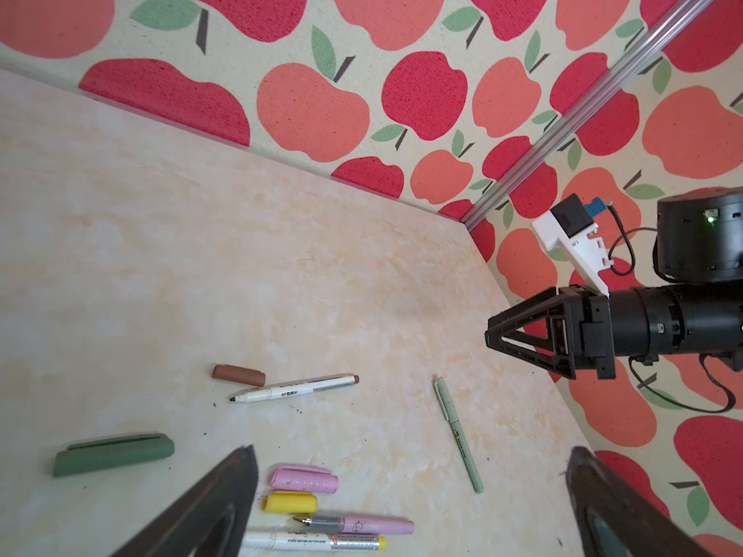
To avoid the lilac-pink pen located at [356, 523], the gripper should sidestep right.
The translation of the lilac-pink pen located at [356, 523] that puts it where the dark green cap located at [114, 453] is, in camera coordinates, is 142 millimeters to the left, 93 millimeters up and 71 millimeters back.
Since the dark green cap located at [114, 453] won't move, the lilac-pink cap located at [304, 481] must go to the left in the image to meet it.
